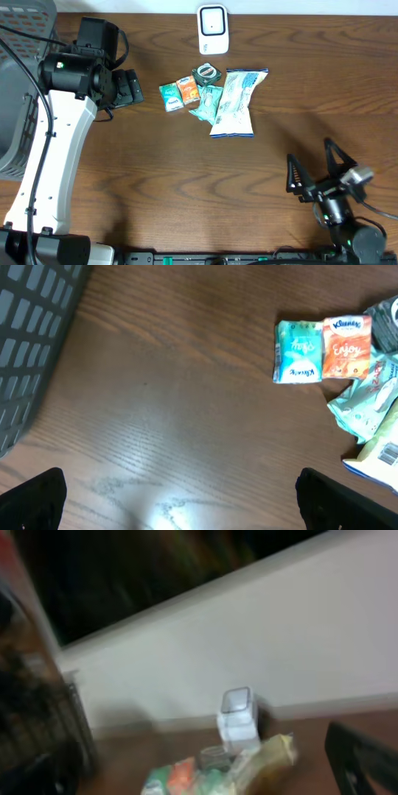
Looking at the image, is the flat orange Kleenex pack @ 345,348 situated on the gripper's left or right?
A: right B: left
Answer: A
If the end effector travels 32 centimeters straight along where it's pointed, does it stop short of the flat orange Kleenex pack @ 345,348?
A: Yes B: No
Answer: B
